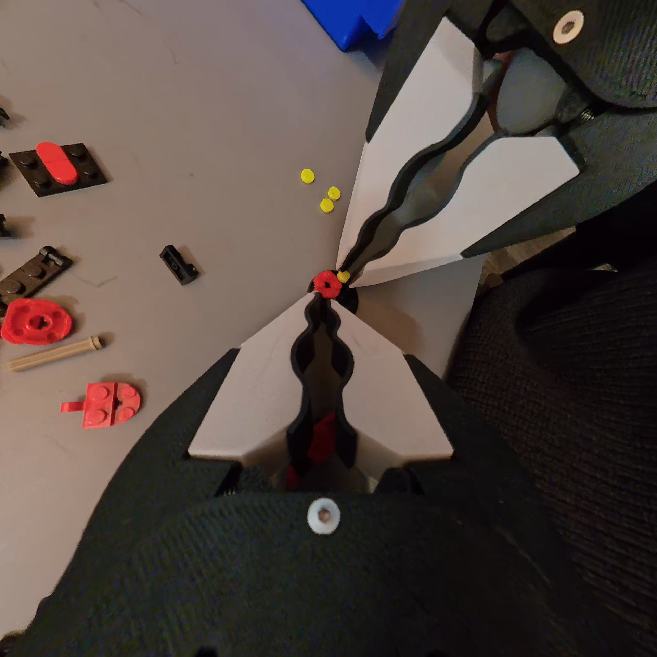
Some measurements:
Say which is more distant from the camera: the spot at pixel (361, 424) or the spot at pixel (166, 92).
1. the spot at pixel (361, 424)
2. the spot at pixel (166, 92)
2. the spot at pixel (166, 92)

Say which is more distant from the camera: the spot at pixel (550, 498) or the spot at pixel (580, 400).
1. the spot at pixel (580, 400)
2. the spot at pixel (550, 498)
1. the spot at pixel (580, 400)

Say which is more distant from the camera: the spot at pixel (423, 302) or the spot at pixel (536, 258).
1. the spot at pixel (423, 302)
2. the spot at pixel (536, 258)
2. the spot at pixel (536, 258)

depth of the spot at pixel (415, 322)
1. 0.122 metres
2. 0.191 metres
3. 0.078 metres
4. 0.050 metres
2. 0.191 metres

